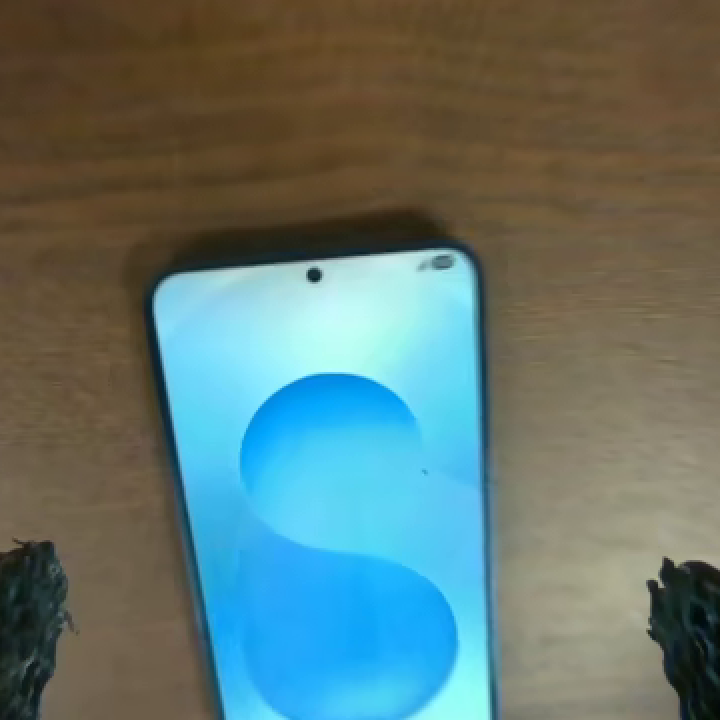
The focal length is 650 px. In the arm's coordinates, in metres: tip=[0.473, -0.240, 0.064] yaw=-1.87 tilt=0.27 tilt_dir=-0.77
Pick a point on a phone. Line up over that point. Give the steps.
Phone: pixel (319, 357)
Going straight down, the gripper lands at: (335, 448)
Error right in the image: about -0.004 m
Error up in the image: about 0.023 m
Image right, in the arm's axes = (cos(yaw), sin(yaw)) = (cos(-1.87), sin(-1.87)) = (-0.295, -0.956)
Image up, in the arm's axes = (-sin(yaw), cos(yaw)) = (0.956, -0.295)
Move = error right * image right + error up * image up = -0.004 * (-0.295, -0.956) + 0.023 * (0.956, -0.295) = (0.023, -0.003) m
Goal = tip + move = (0.473, -0.240) + (0.023, -0.003) = (0.496, -0.243) m
Length of the move = sqrt(0.023^2 + (-0.003)^2) = 0.023 m
Lined up before moving (within 0.02 m)? 0.023 >= 0.02, so no
